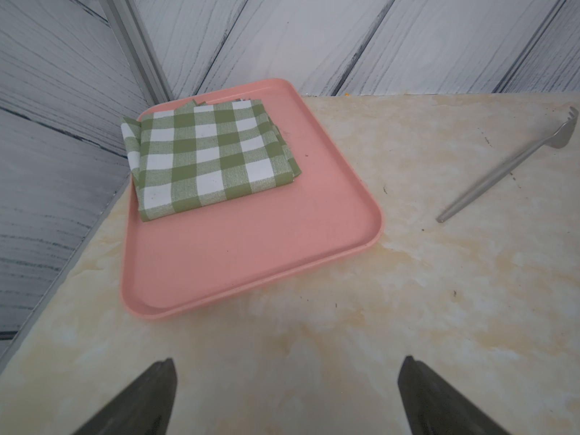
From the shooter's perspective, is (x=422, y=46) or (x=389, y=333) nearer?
(x=389, y=333)

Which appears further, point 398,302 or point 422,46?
point 422,46

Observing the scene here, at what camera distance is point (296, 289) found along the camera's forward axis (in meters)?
0.185

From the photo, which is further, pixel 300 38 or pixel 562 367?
pixel 300 38

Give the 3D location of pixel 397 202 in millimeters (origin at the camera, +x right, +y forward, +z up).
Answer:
(101, 237, 13)

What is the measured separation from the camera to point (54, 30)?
0.809ft

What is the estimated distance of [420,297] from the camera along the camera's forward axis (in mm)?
180

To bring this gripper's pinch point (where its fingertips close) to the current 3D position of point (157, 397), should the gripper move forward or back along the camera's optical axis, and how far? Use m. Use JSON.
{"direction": "back", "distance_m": 0.017}

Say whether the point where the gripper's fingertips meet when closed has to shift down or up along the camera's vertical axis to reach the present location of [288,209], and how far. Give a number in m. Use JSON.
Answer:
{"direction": "up", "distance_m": 0.060}

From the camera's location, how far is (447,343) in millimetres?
161

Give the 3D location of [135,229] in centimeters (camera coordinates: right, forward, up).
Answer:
(-14.5, 21.9, -1.1)

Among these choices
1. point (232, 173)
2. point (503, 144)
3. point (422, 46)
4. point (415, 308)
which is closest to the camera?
point (415, 308)

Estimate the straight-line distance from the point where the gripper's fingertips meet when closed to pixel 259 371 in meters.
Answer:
0.070

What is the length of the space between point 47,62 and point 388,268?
14.93 inches

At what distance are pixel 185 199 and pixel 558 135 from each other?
37.5 cm

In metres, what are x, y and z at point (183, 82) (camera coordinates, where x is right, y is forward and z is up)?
(-0.165, 0.377, 0.195)

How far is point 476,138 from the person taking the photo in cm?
29.7

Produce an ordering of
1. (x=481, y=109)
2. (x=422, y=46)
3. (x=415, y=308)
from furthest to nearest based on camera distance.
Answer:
(x=422, y=46) → (x=481, y=109) → (x=415, y=308)

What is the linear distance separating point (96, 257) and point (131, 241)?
0.036 meters

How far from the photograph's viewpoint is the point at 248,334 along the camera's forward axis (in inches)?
6.46

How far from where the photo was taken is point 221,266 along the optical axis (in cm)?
19.4

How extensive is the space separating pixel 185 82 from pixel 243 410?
0.409 meters

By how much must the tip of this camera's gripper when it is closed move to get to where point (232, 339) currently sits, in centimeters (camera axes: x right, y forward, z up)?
(-3.5, 6.9, -2.4)

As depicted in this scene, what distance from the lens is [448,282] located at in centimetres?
18.7

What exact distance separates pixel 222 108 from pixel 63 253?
24.8 centimetres

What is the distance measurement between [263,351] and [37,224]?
27.2cm

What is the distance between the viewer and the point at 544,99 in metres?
0.352
